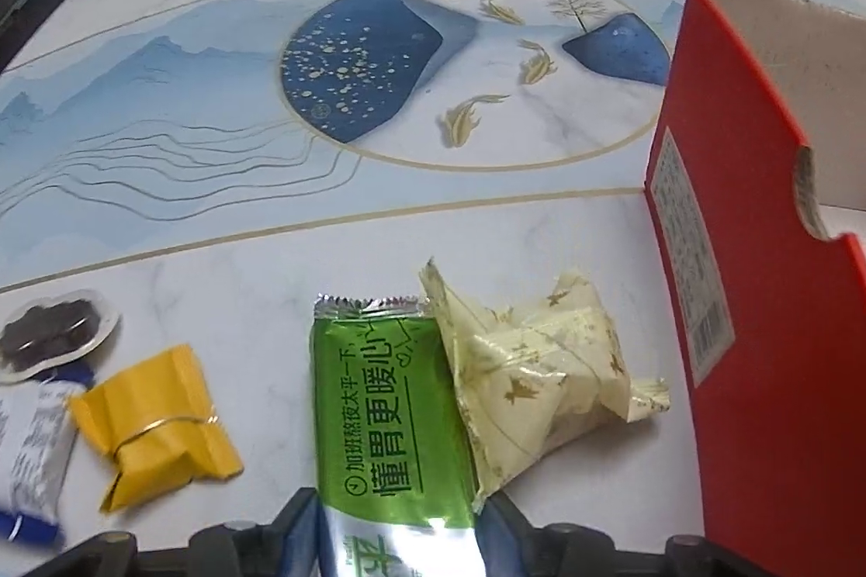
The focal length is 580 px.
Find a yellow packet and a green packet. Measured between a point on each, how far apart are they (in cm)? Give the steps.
Yellow packet: pixel (149, 419), depth ≈ 19.2 cm
Green packet: pixel (399, 551), depth ≈ 12.9 cm
Offset across the image ≈ 9.3 cm
Depth offset = 19.2 - 12.9 = 6.3 cm
Straight-line distance = sqrt(offset across the image^2 + depth offset^2) = sqrt(9.3^2 + 6.3^2) = 11.2 cm
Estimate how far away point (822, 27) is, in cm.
15.1
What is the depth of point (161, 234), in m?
0.263
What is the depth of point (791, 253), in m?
0.120
